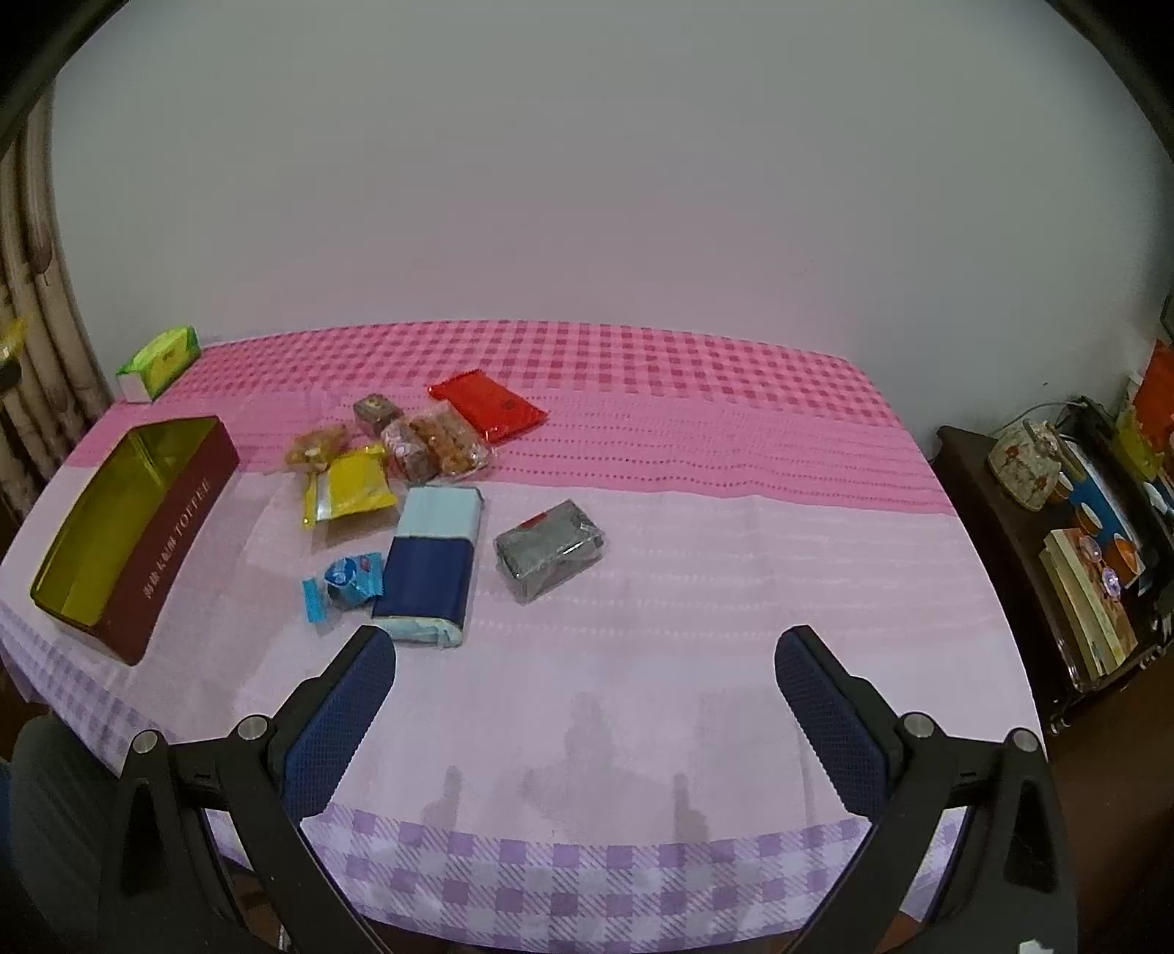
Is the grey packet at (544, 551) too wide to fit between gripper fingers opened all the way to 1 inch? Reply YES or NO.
YES

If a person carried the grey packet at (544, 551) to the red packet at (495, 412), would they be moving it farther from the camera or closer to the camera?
farther

